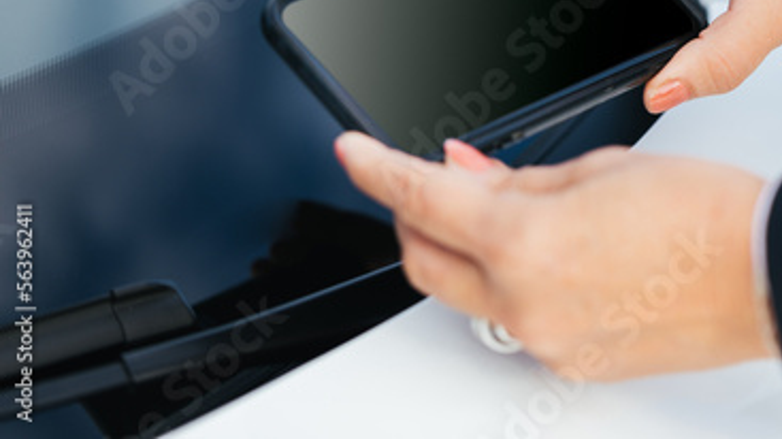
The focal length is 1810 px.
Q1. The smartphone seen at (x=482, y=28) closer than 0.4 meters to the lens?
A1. no

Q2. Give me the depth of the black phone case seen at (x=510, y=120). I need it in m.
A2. 0.573 meters

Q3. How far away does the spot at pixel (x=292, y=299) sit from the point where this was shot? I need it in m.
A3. 0.572 meters

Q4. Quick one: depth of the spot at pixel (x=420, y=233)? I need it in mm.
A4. 545 millimeters

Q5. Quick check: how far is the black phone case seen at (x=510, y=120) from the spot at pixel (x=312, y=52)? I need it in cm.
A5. 6.7 centimeters

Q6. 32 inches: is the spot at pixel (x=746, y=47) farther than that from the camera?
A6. no

